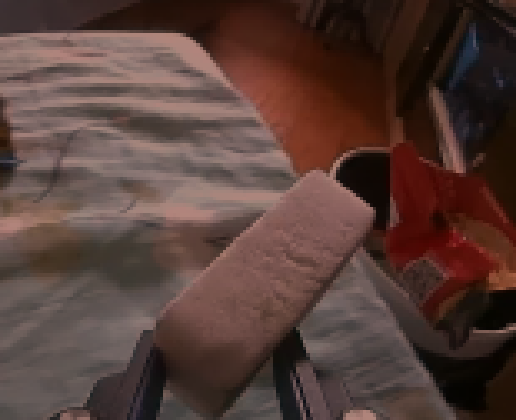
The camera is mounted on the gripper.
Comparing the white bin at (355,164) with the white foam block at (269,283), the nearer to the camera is the white foam block.
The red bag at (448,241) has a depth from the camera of 15.6 centimeters.
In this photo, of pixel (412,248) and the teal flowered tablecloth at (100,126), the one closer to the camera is pixel (412,248).
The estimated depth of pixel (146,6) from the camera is 104.2 centimeters.
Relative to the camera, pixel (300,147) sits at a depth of 128.4 centimeters.
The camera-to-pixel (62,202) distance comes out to 19.9 centimeters.
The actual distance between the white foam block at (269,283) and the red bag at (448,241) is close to 8.8 centimeters.
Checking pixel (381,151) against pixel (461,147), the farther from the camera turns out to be pixel (461,147).
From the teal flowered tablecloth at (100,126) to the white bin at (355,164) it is 21.2 centimeters.
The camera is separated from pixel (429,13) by 141.7 centimeters.
